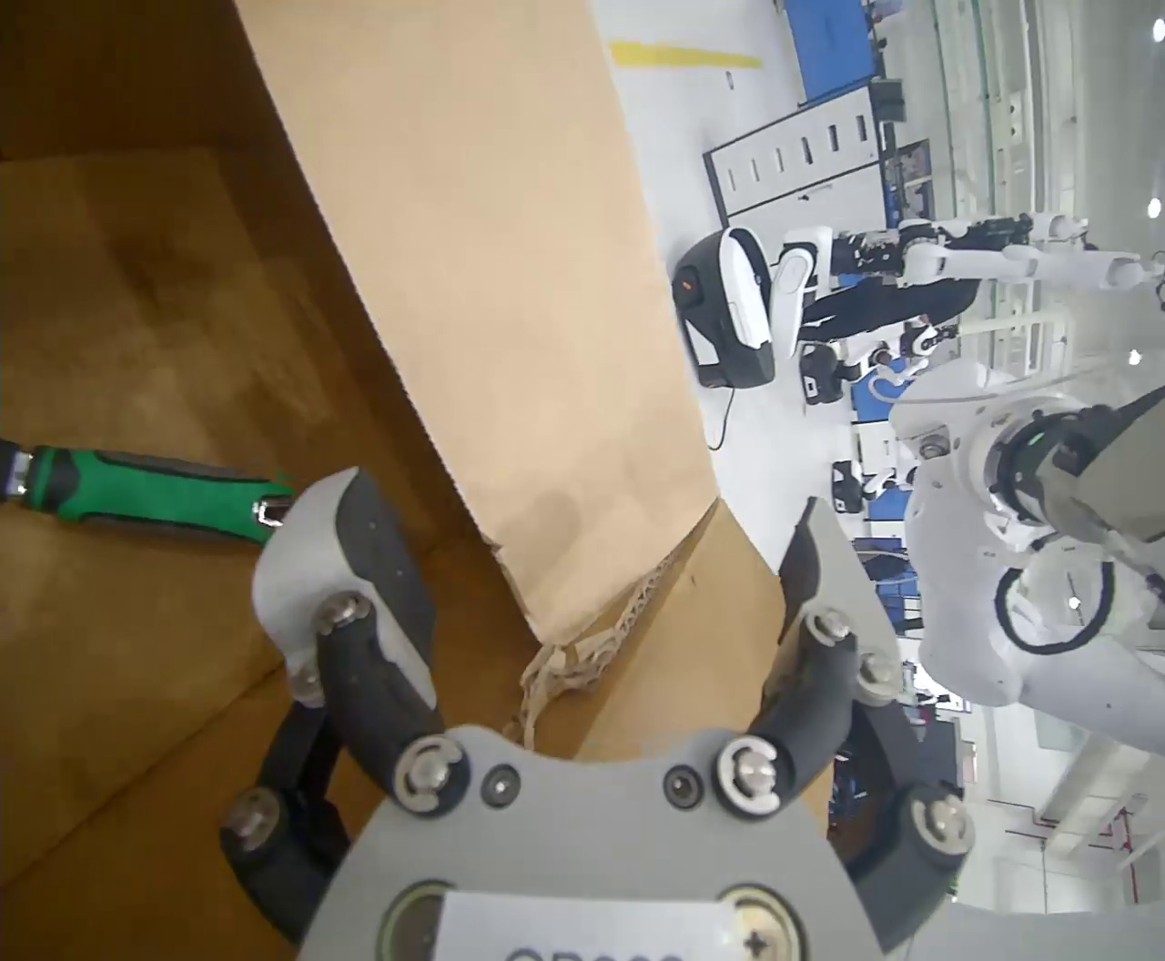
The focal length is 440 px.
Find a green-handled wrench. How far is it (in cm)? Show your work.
Pixel: (157, 497)
Edge pixels: (139, 521), (148, 456)
Span in the image = sqrt((148 - 139)^2 + (521 - 456)^2) = 66 px
Actual span ≈ 2.3 cm
Depth = focal length * actual span / span in the image = 440 * 2.3 / 66 = 15.3 cm
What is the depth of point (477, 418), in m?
0.133
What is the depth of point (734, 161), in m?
2.409
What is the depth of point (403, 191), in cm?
11.6
